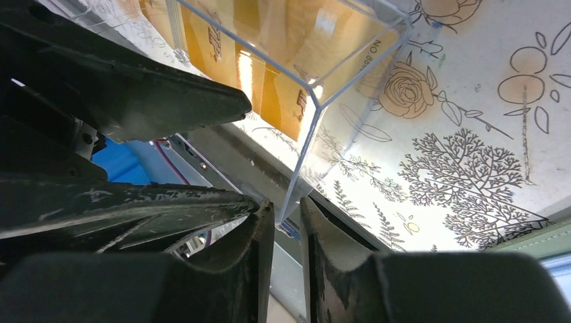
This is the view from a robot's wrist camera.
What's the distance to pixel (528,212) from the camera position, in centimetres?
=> About 12.3cm.
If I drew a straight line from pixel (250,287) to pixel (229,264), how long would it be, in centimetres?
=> About 1.3cm.
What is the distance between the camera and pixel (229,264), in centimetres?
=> About 6.3cm.
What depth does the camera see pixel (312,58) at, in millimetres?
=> About 136mm.
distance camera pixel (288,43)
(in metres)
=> About 0.139m.
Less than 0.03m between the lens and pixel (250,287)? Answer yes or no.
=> No.
